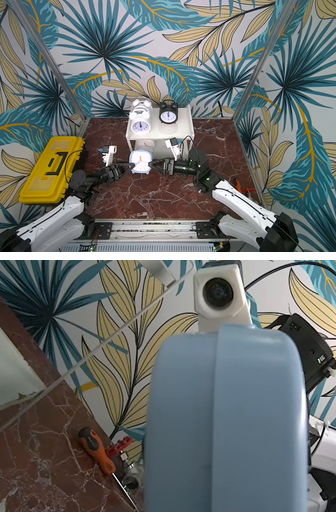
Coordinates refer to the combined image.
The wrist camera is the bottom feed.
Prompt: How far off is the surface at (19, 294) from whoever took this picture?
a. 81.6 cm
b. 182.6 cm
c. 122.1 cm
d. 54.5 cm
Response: a.

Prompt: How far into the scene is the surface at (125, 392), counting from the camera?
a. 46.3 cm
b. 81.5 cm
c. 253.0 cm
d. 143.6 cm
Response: b.

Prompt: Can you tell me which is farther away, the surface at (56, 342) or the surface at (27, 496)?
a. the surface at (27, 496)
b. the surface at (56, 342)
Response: b.

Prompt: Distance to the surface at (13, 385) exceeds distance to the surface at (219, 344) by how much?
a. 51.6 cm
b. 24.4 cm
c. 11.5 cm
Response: b.

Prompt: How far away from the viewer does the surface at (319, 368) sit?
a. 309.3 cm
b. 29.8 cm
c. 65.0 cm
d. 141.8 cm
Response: b.

